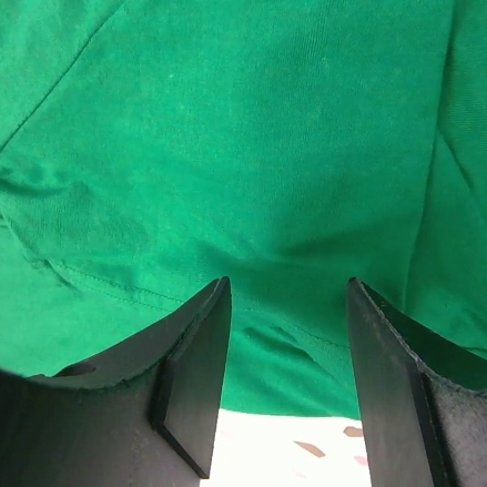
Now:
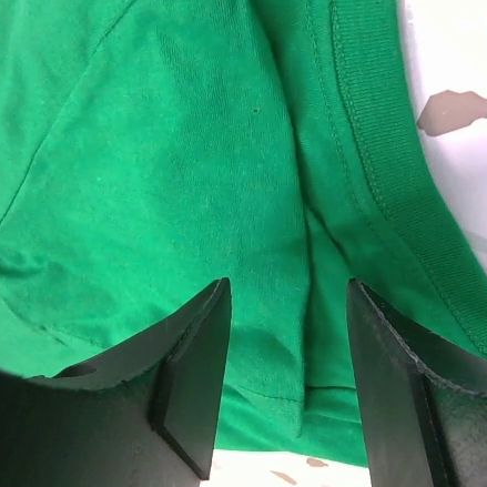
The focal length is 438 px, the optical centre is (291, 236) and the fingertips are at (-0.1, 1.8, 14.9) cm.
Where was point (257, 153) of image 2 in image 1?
[400, 54]
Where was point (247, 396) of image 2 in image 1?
[312, 350]
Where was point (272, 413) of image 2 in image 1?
[340, 368]
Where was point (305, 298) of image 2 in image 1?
[413, 236]
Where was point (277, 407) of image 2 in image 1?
[348, 361]
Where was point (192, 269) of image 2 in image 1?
[275, 194]
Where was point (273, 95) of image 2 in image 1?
out of view
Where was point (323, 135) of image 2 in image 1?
[484, 41]
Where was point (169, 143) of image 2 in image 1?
[296, 28]
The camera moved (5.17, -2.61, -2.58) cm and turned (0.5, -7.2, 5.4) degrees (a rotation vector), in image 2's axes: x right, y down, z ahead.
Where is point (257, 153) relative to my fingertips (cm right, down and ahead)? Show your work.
In image 1: (400, 54)
Lens distortion: small
Without the rotation = (400, 54) rotated by (-0.5, 7.2, -5.4) degrees = (442, 39)
Shift in x = 442 − 257 = 185 px
Pixels from centre = 442 − 291 = 151 px
Depth = (focal length × move right − pixels from centre × move ahead) / shift = (438 × 5.17 − 151 × (-2.58)) / 185 = (2264.46 − (-389.58)) / 185 = 2654.04 / 185 = 14.3 cm
Right of the camera = (x − centre x) × depth / focal length = (257 − 291) × 14.3 / 438 = -1.1 cm
Down from the camera = (y − centre y) × depth / focal length = (153 − 236) × 14.3 / 438 = -2.7 cm
Offset = (right, down, depth) − fingertips = (-1.1, -2.7, 14.3) − (-0.1, 1.8, 14.9) = (-1.0, -4.5, -0.6) cm
Would closing now pinch that exact spot? no
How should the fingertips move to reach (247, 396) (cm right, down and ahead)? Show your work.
In image 1: (312, 350)
Lens distortion: small
Without the rotation = (312, 350) rotated by (-0.5, 7.2, -5.4) degrees = (379, 351)
Shift in x = 379 − 247 = 132 px
Pixels from centre = 379 − 291 = 88 px
Depth = (focal length × move right − pixels from centre × move ahead) / shift = (438 × 5.17 − 88 × (-2.58)) / 132 = (2264.46 − (-227.04)) / 132 = 2491.5 / 132 = 18.9 cm
Right of the camera = (x − centre x) × depth / focal length = (247 − 291) × 18.9 / 438 = -1.9 cm
Down from the camera = (y − centre y) × depth / focal length = (396 − 236) × 18.9 / 438 = 6.9 cm
Offset = (right, down, depth) − fingertips = (-1.9, 6.9, 18.9) − (-0.1, 1.8, 14.9) = (-1.8, 5.1, 4.0) cm
Would closing now pinch that exact spot? no
